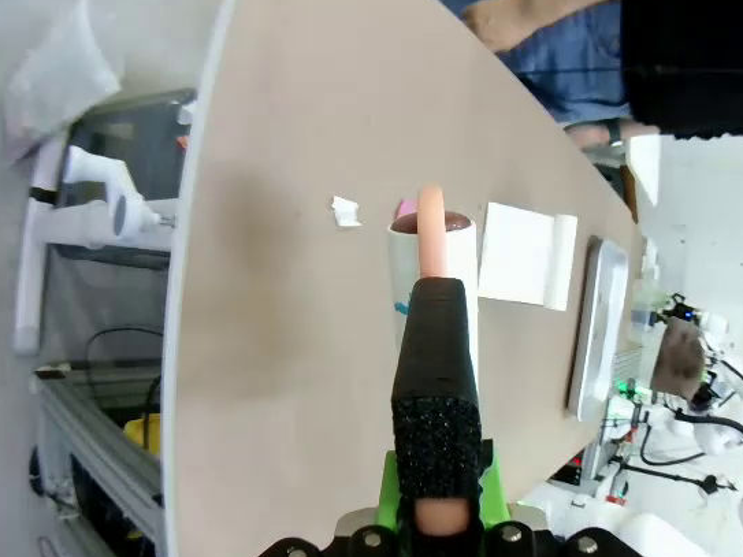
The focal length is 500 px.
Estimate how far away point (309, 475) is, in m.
0.36
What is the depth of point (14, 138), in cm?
70.1
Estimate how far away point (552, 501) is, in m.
1.11
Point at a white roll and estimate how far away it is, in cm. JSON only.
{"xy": [560, 267], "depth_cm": 53.4}
